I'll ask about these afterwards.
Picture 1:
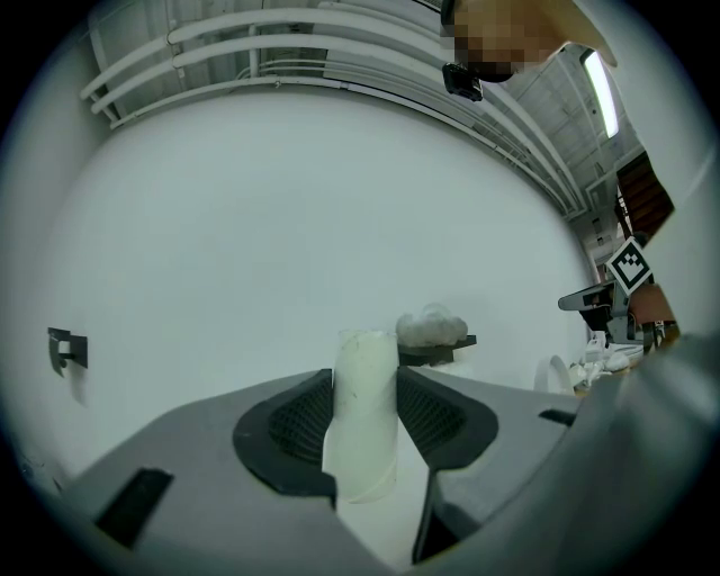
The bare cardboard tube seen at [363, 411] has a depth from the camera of 0.097 meters.
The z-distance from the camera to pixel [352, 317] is 0.374 meters.
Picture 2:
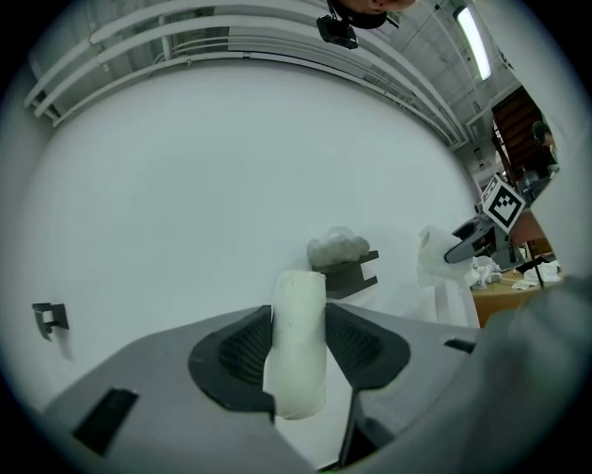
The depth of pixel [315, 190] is 0.445 meters.
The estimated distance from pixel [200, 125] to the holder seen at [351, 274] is 0.752 meters.
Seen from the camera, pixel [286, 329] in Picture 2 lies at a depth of 0.099 meters.
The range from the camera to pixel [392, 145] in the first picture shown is 0.624 meters.
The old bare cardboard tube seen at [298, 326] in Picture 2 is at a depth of 0.099 meters.
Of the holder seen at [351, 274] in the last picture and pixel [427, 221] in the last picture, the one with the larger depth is pixel [427, 221] in the last picture.
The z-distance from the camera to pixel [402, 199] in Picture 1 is 0.520 meters.
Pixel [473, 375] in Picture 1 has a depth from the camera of 0.413 meters.
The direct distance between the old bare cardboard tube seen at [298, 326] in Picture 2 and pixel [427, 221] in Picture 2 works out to 0.898 meters.
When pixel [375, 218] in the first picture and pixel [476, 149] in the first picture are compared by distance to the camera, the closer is pixel [375, 218] in the first picture.
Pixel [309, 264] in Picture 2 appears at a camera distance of 0.387 meters.
